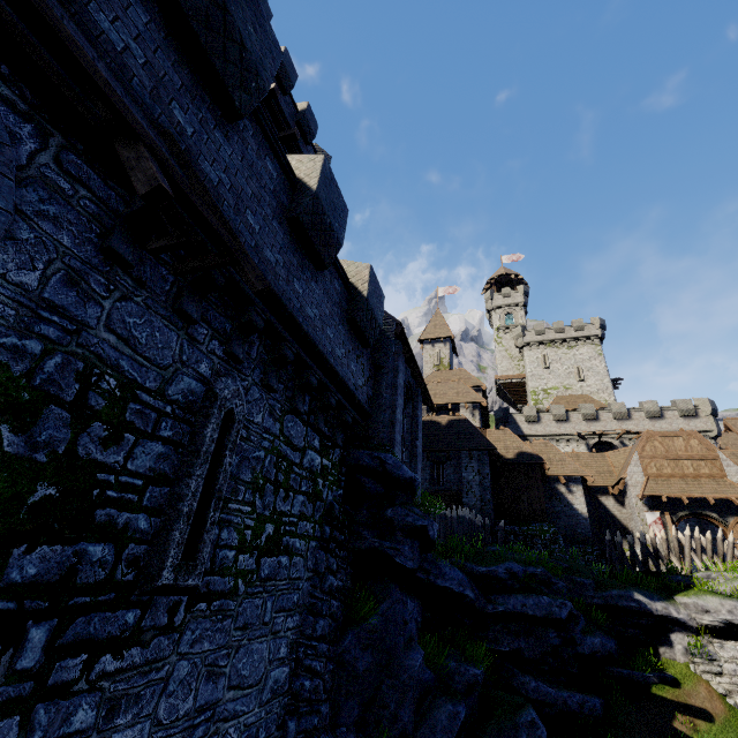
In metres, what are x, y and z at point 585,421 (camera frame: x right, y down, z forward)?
(24.21, 5.87, 41.31)

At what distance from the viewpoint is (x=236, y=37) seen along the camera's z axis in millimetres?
4848

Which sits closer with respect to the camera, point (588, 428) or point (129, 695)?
point (129, 695)

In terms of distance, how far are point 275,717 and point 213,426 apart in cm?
487

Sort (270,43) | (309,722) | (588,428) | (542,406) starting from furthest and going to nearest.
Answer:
(542,406)
(588,428)
(309,722)
(270,43)

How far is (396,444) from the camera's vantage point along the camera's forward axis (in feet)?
42.7

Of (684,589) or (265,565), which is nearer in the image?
(265,565)

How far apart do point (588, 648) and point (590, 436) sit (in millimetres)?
32859

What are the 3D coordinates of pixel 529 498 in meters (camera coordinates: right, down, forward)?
(10.24, 8.26, 23.48)

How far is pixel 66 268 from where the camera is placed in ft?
11.3

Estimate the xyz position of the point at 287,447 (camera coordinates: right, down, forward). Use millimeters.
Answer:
(-1506, 1463, 6836)

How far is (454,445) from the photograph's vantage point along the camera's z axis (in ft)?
76.7

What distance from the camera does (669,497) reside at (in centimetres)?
2395

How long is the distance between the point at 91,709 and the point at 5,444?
2.55 metres

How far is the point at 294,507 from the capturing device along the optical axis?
22.6 feet

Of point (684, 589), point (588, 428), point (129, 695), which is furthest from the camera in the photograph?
point (588, 428)

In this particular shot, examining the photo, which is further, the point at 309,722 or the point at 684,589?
the point at 684,589

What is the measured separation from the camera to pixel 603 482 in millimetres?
27609

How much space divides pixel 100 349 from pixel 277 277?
309 centimetres

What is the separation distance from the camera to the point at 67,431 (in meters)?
3.34

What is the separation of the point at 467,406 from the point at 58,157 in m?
29.5

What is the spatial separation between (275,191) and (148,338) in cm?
359

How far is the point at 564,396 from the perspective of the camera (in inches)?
1914
